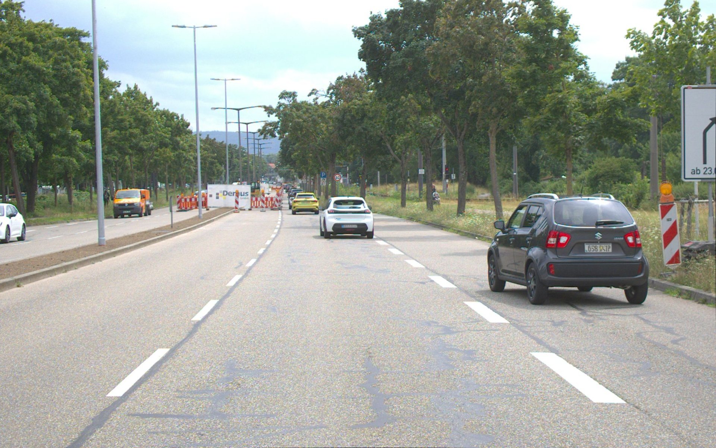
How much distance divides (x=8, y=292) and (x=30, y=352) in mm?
7399

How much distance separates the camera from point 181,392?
33.3ft

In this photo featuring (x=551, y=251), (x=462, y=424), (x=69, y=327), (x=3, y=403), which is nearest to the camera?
(x=462, y=424)

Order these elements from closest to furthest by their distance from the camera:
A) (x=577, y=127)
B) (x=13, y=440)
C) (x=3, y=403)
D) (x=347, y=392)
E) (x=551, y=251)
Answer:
(x=13, y=440) → (x=3, y=403) → (x=347, y=392) → (x=551, y=251) → (x=577, y=127)

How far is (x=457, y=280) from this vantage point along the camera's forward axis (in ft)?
75.4

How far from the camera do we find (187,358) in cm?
1218

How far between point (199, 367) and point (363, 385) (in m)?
1.75

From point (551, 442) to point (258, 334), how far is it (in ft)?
21.3

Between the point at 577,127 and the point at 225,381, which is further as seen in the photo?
the point at 577,127

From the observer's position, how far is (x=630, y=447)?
8.08 metres

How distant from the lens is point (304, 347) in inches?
516

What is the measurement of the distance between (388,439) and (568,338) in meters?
6.30

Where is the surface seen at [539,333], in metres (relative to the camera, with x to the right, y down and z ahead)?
(2.11, 1.30, 14.65)

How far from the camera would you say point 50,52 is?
73.7m

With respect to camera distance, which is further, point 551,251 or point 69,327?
point 551,251

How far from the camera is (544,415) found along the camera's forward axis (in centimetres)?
924

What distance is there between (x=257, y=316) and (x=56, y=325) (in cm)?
258

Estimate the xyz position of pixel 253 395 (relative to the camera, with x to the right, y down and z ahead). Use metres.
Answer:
(-0.80, 1.37, 10.00)

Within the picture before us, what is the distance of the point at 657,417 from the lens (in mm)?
9255

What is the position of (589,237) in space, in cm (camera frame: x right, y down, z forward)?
(315, 24, 1721)

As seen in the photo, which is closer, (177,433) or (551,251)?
(177,433)

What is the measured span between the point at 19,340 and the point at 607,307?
8306mm

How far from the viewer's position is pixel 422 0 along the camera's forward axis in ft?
194
